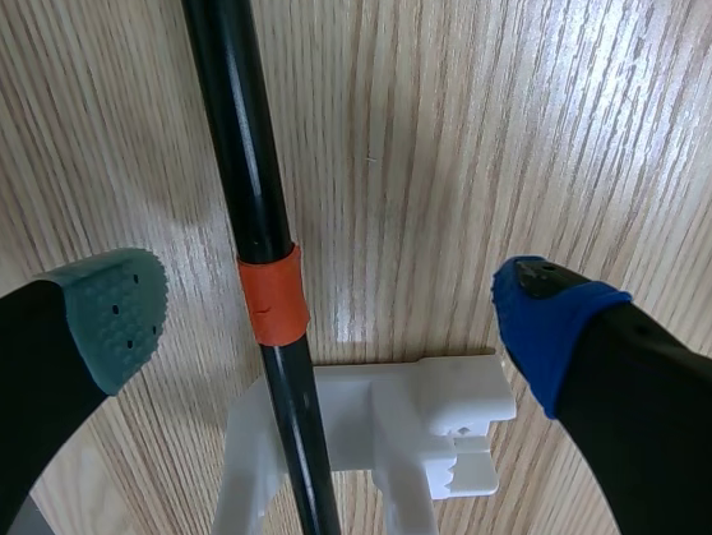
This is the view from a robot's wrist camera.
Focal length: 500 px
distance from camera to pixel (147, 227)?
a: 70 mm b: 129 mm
b
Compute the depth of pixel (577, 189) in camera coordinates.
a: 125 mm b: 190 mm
a
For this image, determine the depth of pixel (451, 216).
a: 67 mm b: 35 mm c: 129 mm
c
